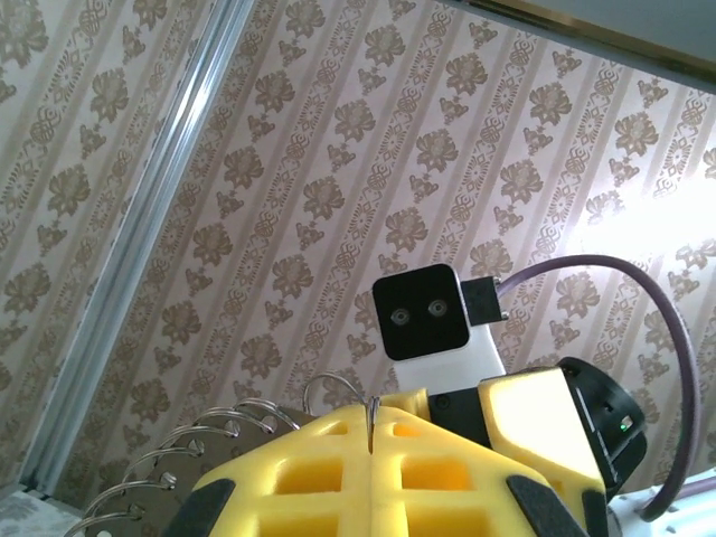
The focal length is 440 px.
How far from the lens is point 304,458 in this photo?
0.233 ft

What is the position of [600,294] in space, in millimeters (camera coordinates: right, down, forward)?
(365, 39, 664)

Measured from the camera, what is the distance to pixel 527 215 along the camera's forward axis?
677 millimetres

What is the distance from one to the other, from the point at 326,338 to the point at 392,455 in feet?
2.040

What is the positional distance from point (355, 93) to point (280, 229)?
0.252m

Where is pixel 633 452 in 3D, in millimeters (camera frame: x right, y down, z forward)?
(158, 107, 251)

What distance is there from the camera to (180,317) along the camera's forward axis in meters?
0.699

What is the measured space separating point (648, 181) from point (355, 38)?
0.517 meters

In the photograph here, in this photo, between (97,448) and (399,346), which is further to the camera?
(97,448)

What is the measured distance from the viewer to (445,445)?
73mm

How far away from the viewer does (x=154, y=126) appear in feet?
2.192

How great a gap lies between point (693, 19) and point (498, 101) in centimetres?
161.2

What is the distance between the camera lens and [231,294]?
0.697m

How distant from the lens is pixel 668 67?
1796 mm

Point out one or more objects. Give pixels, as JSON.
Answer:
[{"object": "keyring", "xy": [169, 463]}]

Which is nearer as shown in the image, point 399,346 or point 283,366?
point 399,346

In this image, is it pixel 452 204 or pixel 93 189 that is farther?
pixel 452 204

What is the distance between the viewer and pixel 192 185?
71.0cm
